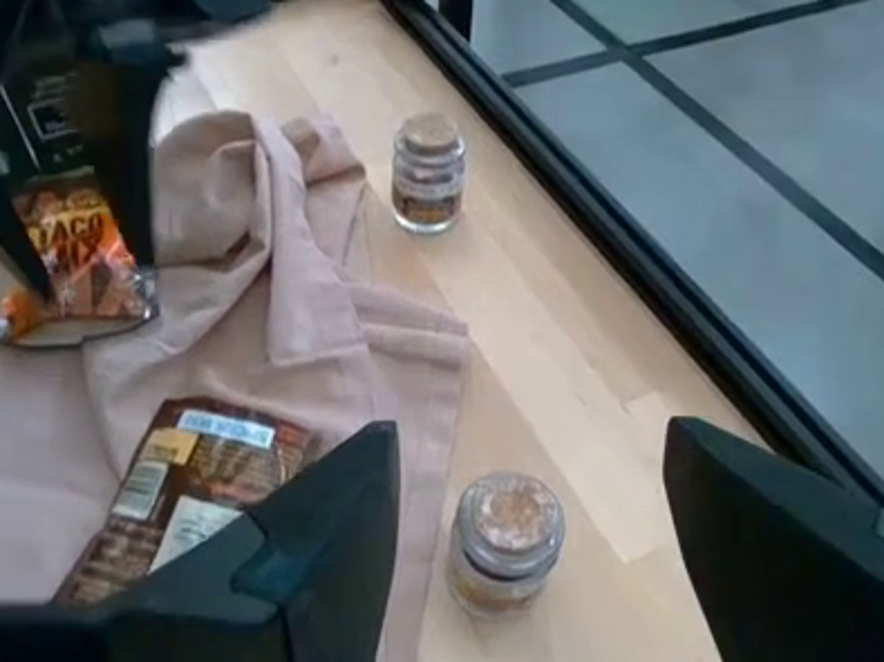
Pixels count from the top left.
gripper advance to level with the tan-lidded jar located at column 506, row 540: 12.1 cm
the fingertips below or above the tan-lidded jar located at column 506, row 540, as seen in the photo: above
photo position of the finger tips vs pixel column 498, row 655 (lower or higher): higher
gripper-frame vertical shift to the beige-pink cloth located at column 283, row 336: down 6.9 cm
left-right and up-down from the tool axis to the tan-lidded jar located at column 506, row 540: right 0.6 cm, down 10.3 cm
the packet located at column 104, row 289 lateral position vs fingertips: left 18.6 cm
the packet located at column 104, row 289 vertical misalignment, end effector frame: down 4.9 cm
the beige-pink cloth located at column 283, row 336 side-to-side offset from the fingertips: left 9.6 cm
